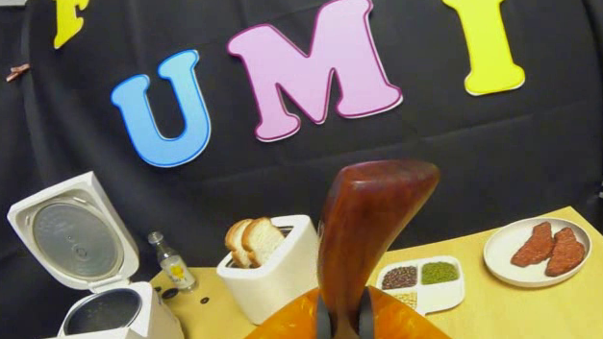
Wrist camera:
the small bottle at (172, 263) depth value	71cm.
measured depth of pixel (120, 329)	32cm.
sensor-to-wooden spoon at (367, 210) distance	9cm.
